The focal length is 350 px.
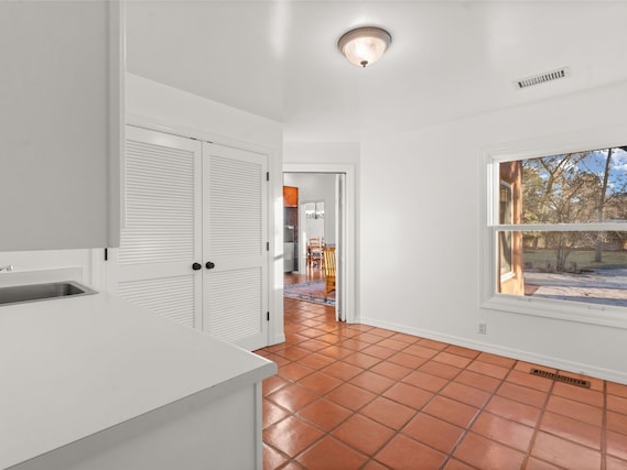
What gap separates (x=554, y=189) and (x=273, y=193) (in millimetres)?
2563

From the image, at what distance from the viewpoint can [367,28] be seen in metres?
1.92

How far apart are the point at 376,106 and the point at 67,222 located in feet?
10.4

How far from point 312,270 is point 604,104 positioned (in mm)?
6837

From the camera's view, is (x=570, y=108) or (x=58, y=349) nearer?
(x=58, y=349)

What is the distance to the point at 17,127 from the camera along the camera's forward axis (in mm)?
379

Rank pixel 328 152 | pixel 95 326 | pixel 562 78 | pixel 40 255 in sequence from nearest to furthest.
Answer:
pixel 95 326 < pixel 40 255 < pixel 562 78 < pixel 328 152

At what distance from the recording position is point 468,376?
2.86m

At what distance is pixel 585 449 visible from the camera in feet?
6.38

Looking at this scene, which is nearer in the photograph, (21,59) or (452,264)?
(21,59)

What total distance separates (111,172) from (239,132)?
2.99m

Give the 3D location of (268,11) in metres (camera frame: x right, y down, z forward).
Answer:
(-0.23, -1.14, 1.80)

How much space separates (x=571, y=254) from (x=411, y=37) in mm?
2326

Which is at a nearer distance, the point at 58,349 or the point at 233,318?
the point at 58,349

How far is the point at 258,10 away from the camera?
180 centimetres

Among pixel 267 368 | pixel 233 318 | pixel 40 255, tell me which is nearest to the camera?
pixel 267 368

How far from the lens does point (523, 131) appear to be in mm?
3187

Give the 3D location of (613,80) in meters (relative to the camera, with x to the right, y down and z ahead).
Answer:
(2.25, -1.16, 2.70)

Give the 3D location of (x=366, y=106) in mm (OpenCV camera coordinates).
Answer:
(479, -1175, 3226)

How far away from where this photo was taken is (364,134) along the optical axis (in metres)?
4.13

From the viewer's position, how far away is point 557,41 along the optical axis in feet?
6.98

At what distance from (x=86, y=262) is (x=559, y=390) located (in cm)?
347

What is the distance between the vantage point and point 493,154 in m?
3.38
